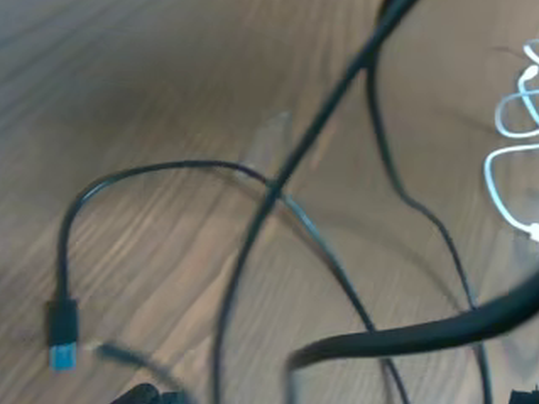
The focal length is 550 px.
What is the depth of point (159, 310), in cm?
34.6
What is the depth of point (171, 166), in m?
0.40
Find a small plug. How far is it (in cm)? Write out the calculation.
Position in the image: (63, 311)
Opposite edges: (62, 300), (62, 369)
Size in the image = 369 - 300 = 69 px
Physical size ≈ 4.0 cm
Distance = focal length × physical size / size in the image = 550 × 4.0 / 69 = 31.9 cm
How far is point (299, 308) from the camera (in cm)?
38.0
